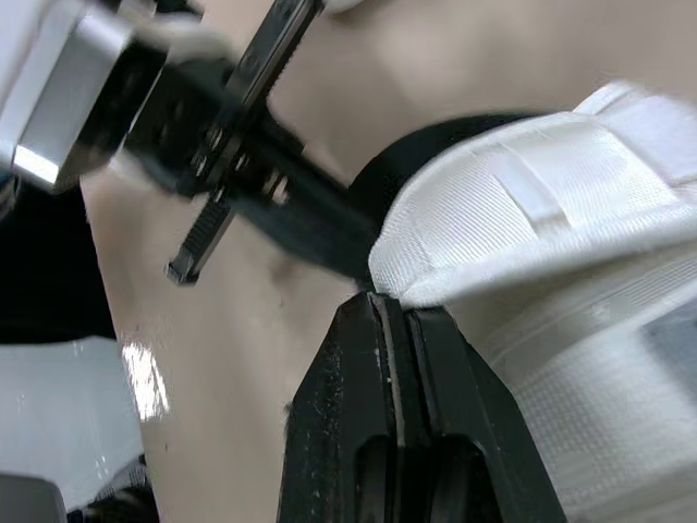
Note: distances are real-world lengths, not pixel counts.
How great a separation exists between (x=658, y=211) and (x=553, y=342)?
0.030 metres

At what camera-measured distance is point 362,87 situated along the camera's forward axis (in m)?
0.212

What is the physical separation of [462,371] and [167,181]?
10.8cm

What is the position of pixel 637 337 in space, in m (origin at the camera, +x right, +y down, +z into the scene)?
(0.052, 0.013, 0.076)

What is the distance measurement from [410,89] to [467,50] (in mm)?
30

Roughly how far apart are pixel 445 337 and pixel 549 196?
39 mm

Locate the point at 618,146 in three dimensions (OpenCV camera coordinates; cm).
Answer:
(5.9, -2.6, 9.3)

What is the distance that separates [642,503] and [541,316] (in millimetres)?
35

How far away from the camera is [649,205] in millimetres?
78

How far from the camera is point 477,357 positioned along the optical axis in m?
0.069

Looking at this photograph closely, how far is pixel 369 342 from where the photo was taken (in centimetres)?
6.8

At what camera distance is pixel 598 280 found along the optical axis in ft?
0.269

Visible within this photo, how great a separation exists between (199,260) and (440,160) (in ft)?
0.368

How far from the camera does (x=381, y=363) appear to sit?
0.065m

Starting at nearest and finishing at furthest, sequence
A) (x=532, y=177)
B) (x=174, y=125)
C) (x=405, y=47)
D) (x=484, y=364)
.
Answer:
(x=484, y=364)
(x=532, y=177)
(x=174, y=125)
(x=405, y=47)

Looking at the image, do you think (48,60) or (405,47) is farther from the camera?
(405,47)

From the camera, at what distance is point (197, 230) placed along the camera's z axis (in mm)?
169

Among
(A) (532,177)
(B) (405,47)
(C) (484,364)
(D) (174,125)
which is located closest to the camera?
(C) (484,364)

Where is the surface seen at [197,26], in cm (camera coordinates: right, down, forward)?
(-5.0, -7.9, 14.0)

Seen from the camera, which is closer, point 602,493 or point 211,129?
point 602,493

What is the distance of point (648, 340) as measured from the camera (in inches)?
2.94

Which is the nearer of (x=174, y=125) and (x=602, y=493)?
(x=602, y=493)

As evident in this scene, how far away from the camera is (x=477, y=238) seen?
0.085m
